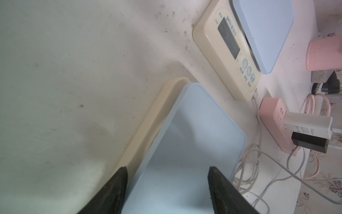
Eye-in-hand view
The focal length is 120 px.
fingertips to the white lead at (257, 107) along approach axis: 14.8cm
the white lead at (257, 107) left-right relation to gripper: right
